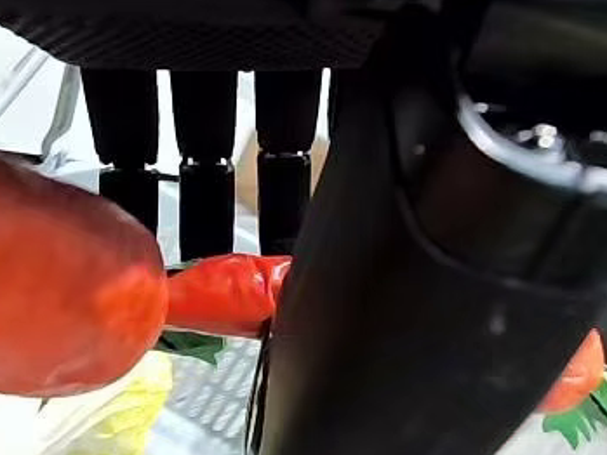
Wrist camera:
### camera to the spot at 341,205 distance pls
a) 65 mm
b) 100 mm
a

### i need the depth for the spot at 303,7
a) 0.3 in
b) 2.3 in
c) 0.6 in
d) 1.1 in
b

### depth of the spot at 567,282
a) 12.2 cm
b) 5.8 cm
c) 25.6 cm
b

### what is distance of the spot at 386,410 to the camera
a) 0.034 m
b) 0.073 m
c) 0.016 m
b

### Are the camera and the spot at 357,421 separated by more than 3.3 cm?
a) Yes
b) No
a

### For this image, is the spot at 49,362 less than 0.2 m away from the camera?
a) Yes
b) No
a

